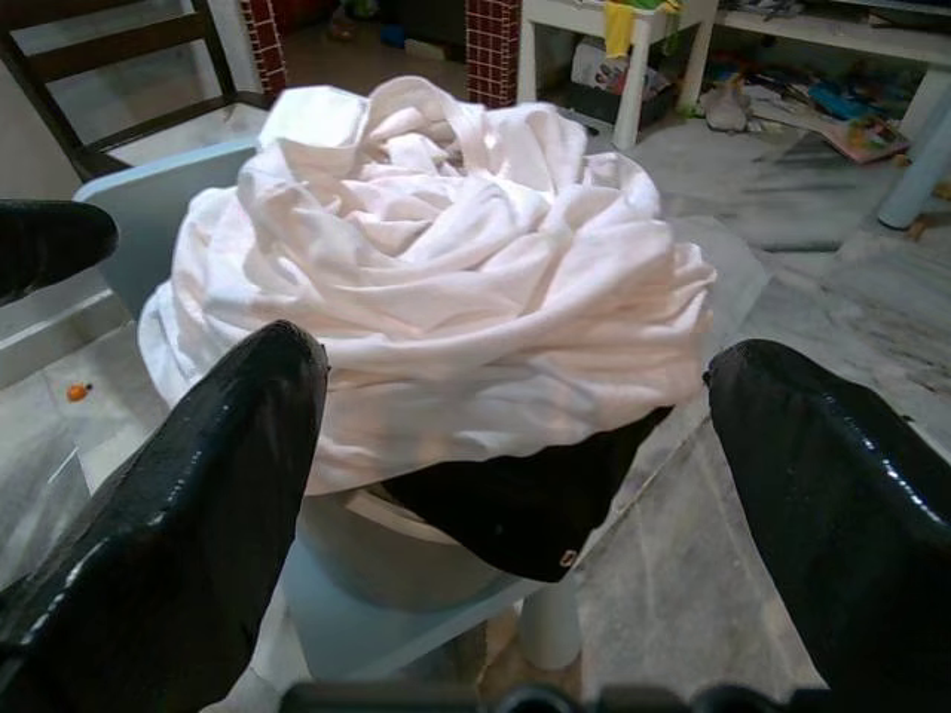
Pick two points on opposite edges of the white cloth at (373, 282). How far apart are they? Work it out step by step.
True size ~ 35.5 cm
Endpoints: (141, 327), (668, 227)
Size in the image = sqrt((668 - 141)**2 + (327 - 227)**2) = 536 px
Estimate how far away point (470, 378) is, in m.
0.288
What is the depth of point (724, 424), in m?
0.100
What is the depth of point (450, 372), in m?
0.284
